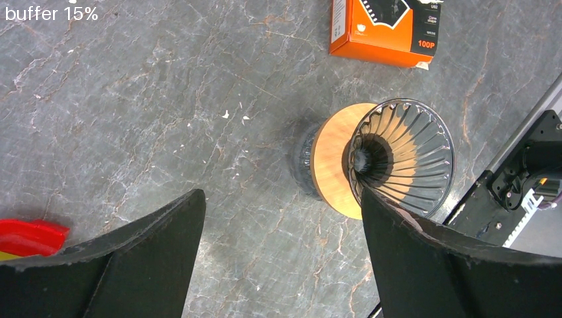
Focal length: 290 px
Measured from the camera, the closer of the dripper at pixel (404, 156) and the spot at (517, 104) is the dripper at pixel (404, 156).
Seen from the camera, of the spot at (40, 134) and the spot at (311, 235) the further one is the spot at (311, 235).
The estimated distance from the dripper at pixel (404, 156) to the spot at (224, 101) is 21.9 centimeters.
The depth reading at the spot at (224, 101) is 35.7 centimeters.
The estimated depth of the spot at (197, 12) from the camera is 34.6 centimeters.
